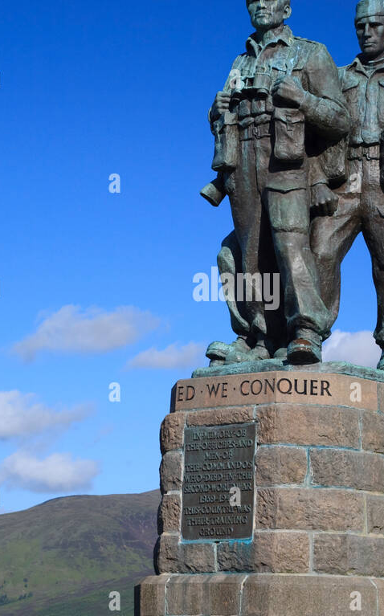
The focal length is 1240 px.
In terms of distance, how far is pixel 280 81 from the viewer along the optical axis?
1120cm

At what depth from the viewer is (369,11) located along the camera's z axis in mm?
11997

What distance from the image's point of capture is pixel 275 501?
10054mm

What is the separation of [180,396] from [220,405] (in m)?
0.54

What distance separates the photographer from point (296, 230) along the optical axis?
11290 millimetres

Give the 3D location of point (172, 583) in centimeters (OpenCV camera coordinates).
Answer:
(-17, 232, 1043)

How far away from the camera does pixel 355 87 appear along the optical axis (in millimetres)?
11968

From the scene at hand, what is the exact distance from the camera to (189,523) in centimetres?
1071

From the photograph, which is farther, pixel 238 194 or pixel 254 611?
pixel 238 194

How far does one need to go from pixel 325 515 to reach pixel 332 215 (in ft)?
10.1

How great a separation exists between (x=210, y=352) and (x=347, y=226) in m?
1.79

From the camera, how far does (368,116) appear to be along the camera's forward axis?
38.9 feet

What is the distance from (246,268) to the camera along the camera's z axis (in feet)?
38.6

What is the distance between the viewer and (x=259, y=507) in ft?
33.4

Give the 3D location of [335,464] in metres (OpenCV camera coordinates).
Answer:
(1.20, 1.31, 10.33)

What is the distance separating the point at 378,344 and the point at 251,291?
4.74 feet

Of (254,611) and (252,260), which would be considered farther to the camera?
(252,260)

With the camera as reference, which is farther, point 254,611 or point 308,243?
point 308,243

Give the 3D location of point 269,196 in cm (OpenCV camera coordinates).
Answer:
(71, -102, 1140)

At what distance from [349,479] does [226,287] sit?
2.50 meters

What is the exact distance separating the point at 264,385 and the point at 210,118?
288 cm
